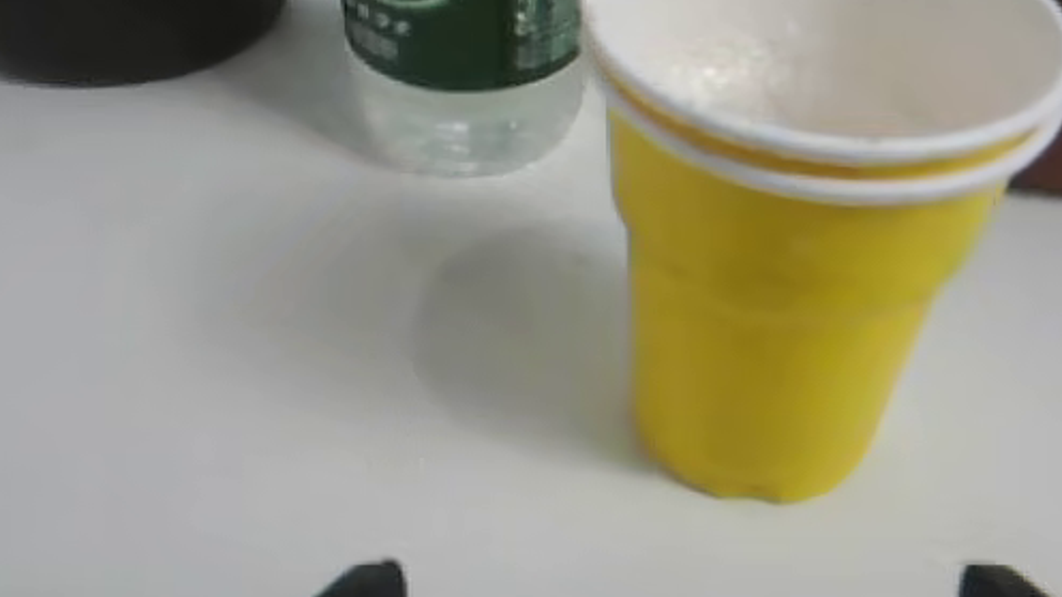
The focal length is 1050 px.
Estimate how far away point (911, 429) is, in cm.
20.6
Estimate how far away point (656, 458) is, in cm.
19.6
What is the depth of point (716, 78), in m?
0.181
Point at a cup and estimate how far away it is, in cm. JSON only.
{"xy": [898, 78], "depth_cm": 17.7}
